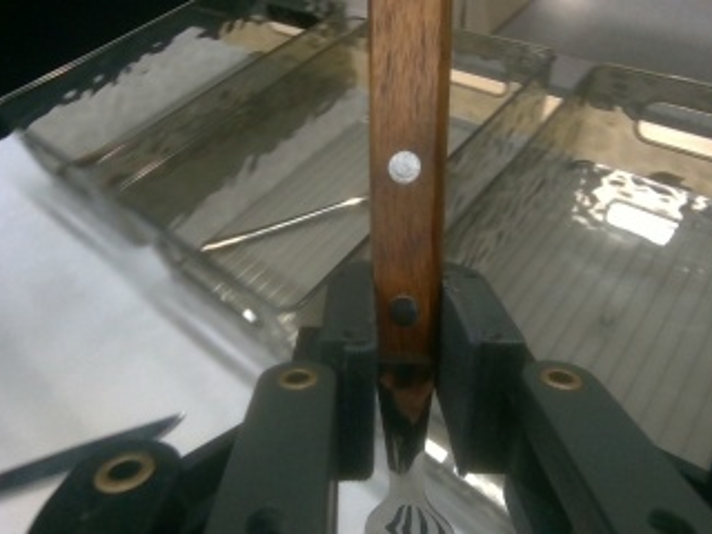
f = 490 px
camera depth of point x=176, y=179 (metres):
0.31
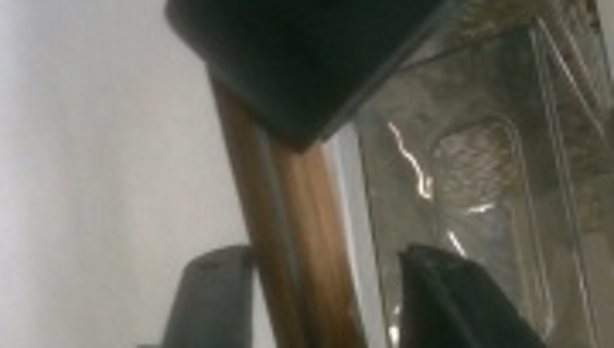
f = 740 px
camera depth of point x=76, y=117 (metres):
0.16
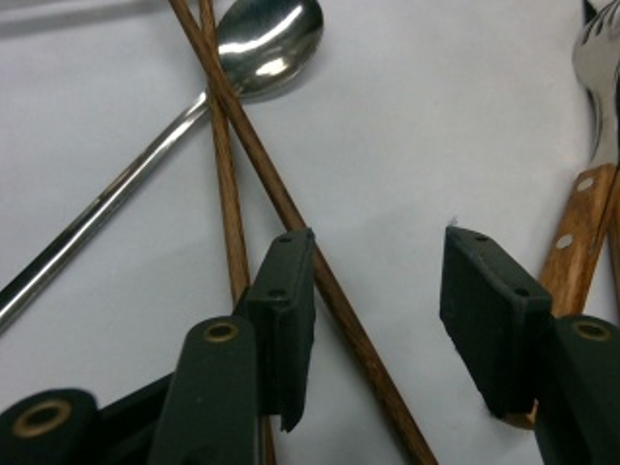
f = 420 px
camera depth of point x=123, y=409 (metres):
0.06
